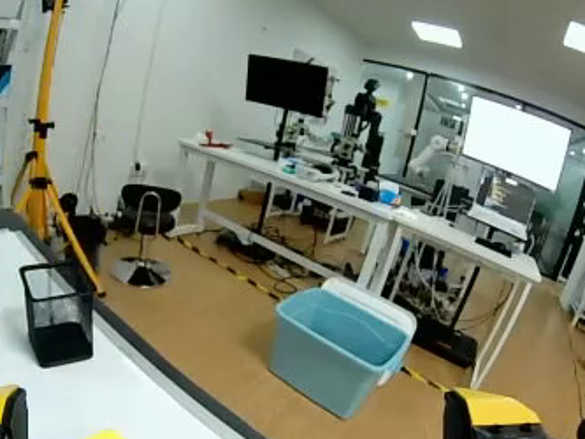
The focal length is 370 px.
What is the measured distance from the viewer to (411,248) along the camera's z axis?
2.729m

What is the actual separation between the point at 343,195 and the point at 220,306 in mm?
912

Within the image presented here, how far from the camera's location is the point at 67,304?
1.065 feet

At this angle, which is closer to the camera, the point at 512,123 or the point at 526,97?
the point at 512,123

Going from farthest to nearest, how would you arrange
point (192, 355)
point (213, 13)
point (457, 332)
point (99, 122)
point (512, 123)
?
point (213, 13) → point (99, 122) → point (457, 332) → point (512, 123) → point (192, 355)

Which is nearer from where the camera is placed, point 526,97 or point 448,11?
point 448,11

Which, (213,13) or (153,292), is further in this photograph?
(213,13)

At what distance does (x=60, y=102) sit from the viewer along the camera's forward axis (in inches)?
83.93

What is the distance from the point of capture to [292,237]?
3.495 metres

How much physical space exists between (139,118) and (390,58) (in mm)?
4418

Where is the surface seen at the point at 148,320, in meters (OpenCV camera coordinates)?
(-0.711, 0.506, 1.700)

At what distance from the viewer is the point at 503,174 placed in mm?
1885

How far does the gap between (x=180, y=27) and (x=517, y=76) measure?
4588mm

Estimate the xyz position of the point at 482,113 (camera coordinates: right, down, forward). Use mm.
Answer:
(1085, -595, 1836)

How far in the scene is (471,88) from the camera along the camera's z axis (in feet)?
16.617

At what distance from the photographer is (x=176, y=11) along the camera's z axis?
2678mm

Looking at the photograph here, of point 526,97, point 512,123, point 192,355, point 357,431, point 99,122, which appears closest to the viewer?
point 357,431

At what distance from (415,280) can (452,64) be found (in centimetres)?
403.7

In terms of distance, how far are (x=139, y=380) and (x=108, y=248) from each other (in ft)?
7.336

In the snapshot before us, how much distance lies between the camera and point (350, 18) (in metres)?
4.606

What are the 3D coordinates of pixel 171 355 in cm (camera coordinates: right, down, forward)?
(-52.8, 60.9, 150.7)

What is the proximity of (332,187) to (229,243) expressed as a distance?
1.165m

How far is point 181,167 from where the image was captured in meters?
2.652
